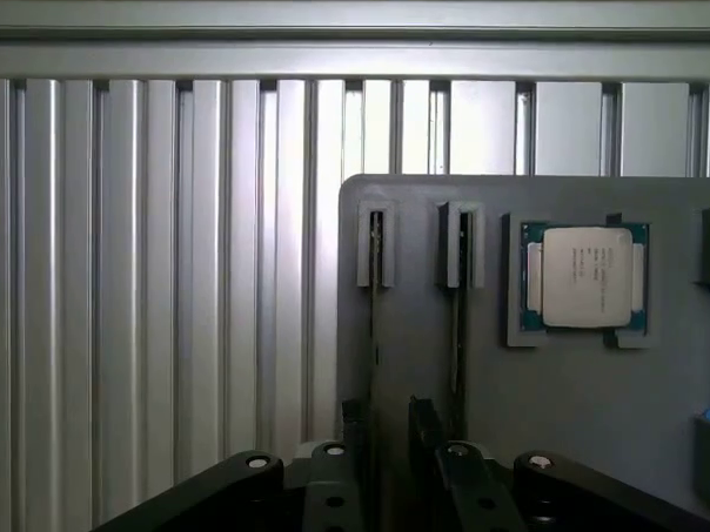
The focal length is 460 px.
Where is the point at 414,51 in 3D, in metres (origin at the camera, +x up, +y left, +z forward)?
(0.100, -0.028, 0.217)

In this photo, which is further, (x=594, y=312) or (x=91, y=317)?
(x=91, y=317)

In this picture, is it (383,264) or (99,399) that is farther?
(99,399)

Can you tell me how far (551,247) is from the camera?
0.20m

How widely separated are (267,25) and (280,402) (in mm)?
176

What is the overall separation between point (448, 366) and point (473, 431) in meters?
0.03

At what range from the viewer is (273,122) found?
0.721 feet

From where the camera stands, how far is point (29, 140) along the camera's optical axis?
0.22m

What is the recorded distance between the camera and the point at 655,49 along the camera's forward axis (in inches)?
8.50

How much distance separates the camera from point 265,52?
8.57 inches

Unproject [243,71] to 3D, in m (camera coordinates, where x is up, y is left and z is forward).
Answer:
(0.091, 0.052, 0.217)

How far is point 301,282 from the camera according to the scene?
0.22 metres

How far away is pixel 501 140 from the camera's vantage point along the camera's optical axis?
0.21 meters

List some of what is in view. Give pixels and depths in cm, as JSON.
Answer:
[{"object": "ram", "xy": [375, 307], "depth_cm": 20.1}, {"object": "grey tray", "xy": [561, 436], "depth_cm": 20.8}, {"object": "processor", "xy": [587, 277], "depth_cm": 19.4}]

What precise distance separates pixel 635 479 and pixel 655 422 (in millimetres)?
28

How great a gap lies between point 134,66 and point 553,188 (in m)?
0.20

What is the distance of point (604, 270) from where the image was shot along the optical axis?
0.637ft
